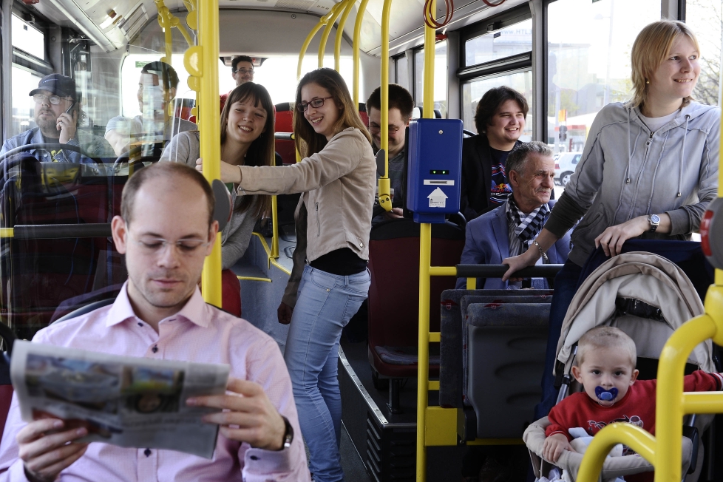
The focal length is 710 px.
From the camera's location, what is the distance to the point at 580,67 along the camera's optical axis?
14.9 feet

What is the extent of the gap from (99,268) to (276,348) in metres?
1.65

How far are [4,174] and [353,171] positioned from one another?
1408 millimetres

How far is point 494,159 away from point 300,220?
164 cm

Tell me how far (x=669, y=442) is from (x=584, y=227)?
1.29m

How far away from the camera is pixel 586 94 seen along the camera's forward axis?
14.6 feet

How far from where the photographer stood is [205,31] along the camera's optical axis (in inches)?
67.1

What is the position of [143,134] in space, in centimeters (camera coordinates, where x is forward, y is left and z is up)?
(302, 92, 45)

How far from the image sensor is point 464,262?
3.29 meters

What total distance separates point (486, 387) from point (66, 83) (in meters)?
2.02

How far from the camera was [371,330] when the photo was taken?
3.61m

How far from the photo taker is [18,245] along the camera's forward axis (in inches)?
113

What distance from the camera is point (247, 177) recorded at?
2.32m

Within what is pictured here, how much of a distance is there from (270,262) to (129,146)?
235 cm

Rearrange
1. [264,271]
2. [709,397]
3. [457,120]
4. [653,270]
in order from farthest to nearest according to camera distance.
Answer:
1. [264,271]
2. [457,120]
3. [653,270]
4. [709,397]

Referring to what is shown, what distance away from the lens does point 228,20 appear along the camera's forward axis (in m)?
8.88

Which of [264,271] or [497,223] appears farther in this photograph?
[264,271]

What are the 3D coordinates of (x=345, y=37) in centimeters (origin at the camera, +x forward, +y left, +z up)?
(980, 22, 280)

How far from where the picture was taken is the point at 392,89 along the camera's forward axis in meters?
4.71

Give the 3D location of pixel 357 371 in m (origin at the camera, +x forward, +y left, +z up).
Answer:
(4.04, 0.02, -0.74)

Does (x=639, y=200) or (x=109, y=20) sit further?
(x=109, y=20)

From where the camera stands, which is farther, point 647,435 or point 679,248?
point 679,248

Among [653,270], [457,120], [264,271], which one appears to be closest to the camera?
[653,270]
